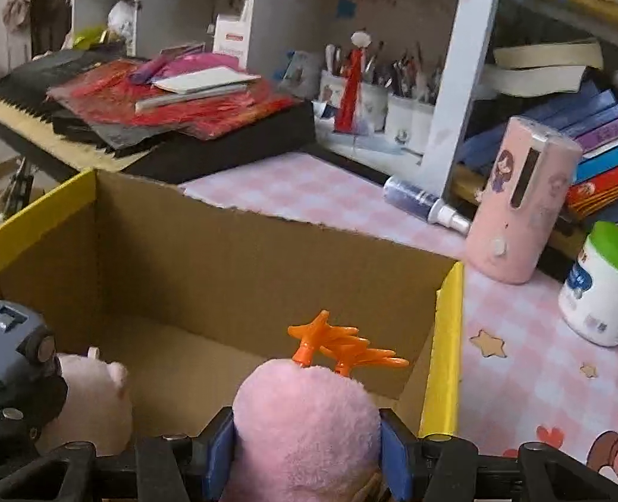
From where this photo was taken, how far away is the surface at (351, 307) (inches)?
That's 10.2 in.
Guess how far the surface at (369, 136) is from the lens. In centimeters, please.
It's roughly 74.6 cm from the lens.
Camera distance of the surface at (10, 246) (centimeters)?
Maybe 20.6 cm.
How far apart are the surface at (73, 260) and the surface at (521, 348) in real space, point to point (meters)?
0.367 m
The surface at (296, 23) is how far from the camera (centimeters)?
Looks like 79.3 cm.
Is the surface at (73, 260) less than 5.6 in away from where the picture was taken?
no
